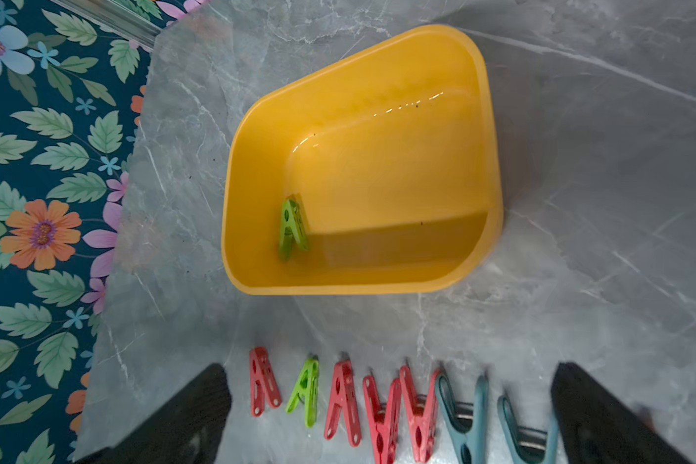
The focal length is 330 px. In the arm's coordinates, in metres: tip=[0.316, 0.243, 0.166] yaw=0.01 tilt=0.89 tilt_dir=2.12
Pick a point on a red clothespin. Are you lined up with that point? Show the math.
Red clothespin: at (343, 402)
Going straight down, the gripper lands at: (509, 331)
Gap right in the picture ≈ -0.131 m
Gap up in the picture ≈ -0.057 m
Picture right, in the arm's axes = (cos(yaw), sin(yaw)) = (cos(0.01), sin(0.01)) = (1.000, 0.010)
Picture up, in the arm's axes = (-sin(yaw), cos(yaw)) = (-0.010, 1.000)
Move = gap right × picture right + gap up × picture up = -0.131 × (1.000, 0.010) + (-0.057) × (-0.010, 1.000) = (-0.130, -0.058) m
Goal = tip + move = (0.316, 0.243) + (-0.130, -0.058) = (0.186, 0.185) m
Length of the move = √((-0.130)² + (-0.058)²) = 0.142 m
Lined up (within 0.02 m)? 0.142 ≥ 0.02, so no
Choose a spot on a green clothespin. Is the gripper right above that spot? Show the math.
Green clothespin: at (306, 386)
Going straight down, the gripper lands at: (509, 331)
Gap right in the picture ≈ -0.174 m
Gap up in the picture ≈ -0.052 m
Picture right, in the arm's axes = (cos(yaw), sin(yaw)) = (cos(0.01), sin(0.01)) = (1.000, 0.010)
Picture up, in the arm's axes = (-sin(yaw), cos(yaw)) = (-0.010, 1.000)
Move = gap right × picture right + gap up × picture up = -0.174 × (1.000, 0.010) + (-0.052) × (-0.010, 1.000) = (-0.173, -0.054) m
Goal = tip + move = (0.316, 0.243) + (-0.173, -0.054) = (0.143, 0.189) m
Length of the move = √((-0.173)² + (-0.054)²) = 0.181 m
Lined up (within 0.02 m)? 0.181 ≥ 0.02, so no
